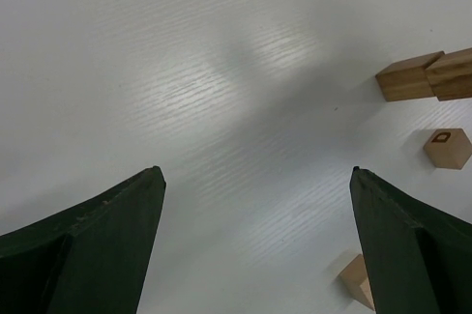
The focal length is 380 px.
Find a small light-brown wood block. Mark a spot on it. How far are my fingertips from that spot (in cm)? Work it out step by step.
Where the fingertips would meet: at (255, 177), depth ≈ 14.9 cm
Small light-brown wood block: at (448, 148), depth ≈ 36.4 cm
Forward = object depth - fingertip depth = 36.4 - 14.9 = 21.5 cm
Right of the fingertips ≈ 17.6 cm
Down from the fingertips ≈ -0.1 cm
Straight-line distance = sqrt(forward^2 + right^2 + down^2) = sqrt(21.5^2 + 17.6^2 + (-0.1)^2) = 27.8 cm
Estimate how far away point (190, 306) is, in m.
0.28
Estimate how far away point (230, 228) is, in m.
0.29
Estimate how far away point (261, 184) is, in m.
0.31
